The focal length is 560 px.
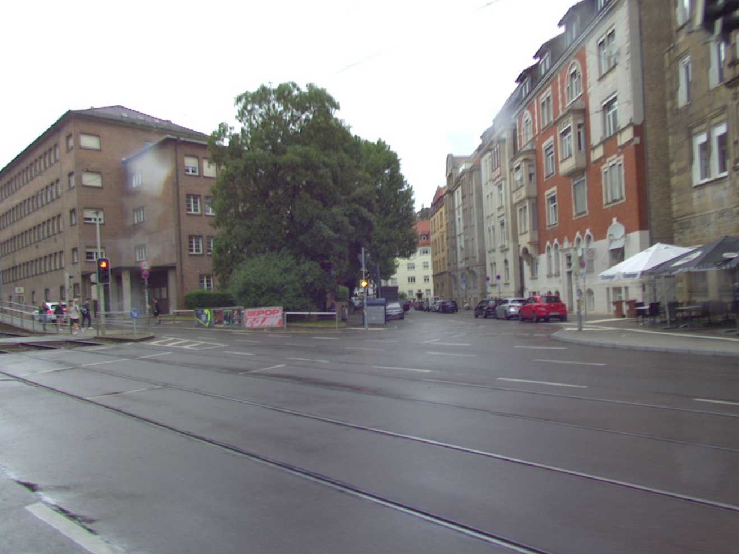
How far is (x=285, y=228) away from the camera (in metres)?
36.3

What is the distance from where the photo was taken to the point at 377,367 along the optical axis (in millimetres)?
11121

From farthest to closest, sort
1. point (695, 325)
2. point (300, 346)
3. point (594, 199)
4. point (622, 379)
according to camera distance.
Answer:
point (594, 199) > point (695, 325) > point (300, 346) > point (622, 379)

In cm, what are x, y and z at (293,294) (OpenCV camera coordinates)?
(-421, 93, 3105)

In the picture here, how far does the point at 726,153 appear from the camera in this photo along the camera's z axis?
21.8 metres

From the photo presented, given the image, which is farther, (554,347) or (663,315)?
(663,315)

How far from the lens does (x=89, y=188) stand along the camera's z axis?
5050cm

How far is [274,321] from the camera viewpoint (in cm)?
2708

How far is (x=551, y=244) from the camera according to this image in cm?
4064

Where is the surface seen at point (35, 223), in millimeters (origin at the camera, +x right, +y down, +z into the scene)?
(-35271, -5437, 58902)

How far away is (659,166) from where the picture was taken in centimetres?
2868

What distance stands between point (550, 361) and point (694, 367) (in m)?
2.52

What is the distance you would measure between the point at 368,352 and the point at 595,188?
23865 millimetres

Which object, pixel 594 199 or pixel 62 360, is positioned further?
pixel 594 199

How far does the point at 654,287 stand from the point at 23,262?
63231 millimetres

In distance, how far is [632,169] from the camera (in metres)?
28.8

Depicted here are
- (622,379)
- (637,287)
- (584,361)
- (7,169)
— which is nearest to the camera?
(622,379)

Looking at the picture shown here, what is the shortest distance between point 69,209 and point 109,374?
152 feet

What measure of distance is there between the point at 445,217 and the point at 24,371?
6850 centimetres

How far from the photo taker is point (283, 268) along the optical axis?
32.0 metres

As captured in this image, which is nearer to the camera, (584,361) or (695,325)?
(584,361)

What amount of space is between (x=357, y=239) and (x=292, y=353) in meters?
22.9

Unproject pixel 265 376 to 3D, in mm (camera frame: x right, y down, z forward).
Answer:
(-1932, 1800, 10336)
